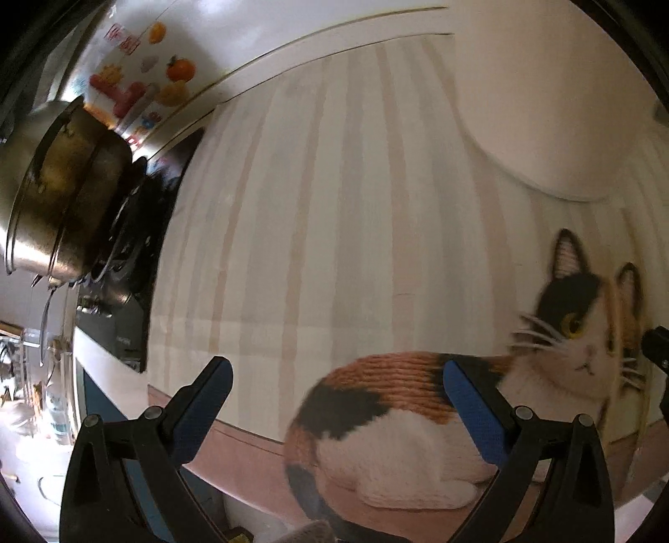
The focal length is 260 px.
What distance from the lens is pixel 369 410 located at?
0.485 feet

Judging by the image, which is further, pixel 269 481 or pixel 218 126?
pixel 218 126

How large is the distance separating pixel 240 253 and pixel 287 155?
0.357ft

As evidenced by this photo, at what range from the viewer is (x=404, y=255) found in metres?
0.164

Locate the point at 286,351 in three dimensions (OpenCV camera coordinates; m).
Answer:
(-0.037, 0.049, 0.179)

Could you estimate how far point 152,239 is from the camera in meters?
0.298

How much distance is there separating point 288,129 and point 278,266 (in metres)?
0.163

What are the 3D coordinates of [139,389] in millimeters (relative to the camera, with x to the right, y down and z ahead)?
(-270, 144, 249)

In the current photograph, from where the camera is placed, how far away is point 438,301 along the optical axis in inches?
5.86

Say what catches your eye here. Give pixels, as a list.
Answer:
- steel pot (58,188)

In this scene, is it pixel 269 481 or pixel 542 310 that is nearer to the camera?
pixel 542 310

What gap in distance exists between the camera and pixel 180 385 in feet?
0.706

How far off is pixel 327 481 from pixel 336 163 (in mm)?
253

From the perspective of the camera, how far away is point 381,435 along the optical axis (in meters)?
0.141

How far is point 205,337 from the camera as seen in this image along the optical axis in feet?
0.702

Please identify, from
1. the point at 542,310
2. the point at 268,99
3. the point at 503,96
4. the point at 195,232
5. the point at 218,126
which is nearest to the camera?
the point at 542,310

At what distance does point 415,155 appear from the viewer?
0.583 ft
